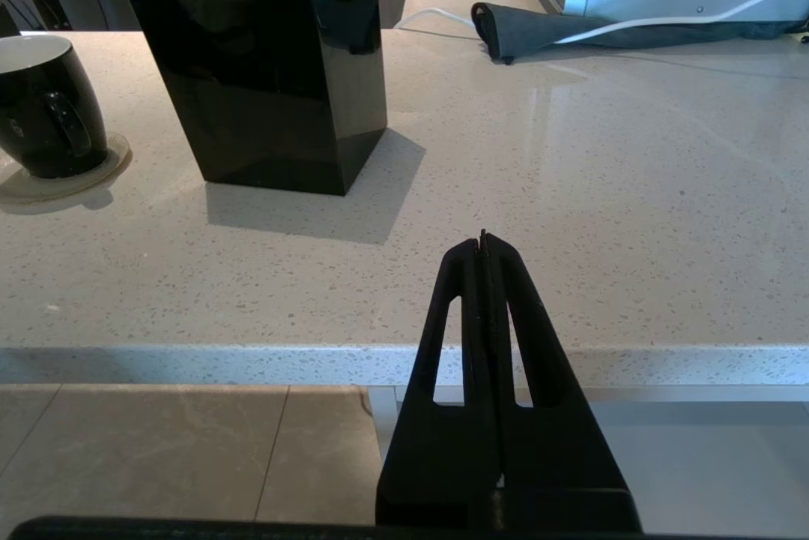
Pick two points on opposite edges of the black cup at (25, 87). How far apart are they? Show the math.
Physical size ≈ 11.9 cm
Opposite edges: (13, 36), (49, 179)
Apparent size = √((49 - 13)² + (179 - 36)²) = 147 px
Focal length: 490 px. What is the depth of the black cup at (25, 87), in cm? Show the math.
Distance from the camera = focal length × physical size / apparent size = 490 × 11.9 / 147 = 39.7 cm
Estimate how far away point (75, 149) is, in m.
0.41
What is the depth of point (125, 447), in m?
1.14
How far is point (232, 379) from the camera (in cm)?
30.2
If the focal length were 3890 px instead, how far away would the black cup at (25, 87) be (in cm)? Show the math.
Distance from the camera = focal length × physical size / apparent size = 3890 × 11.9 / 147 = 314.9 cm
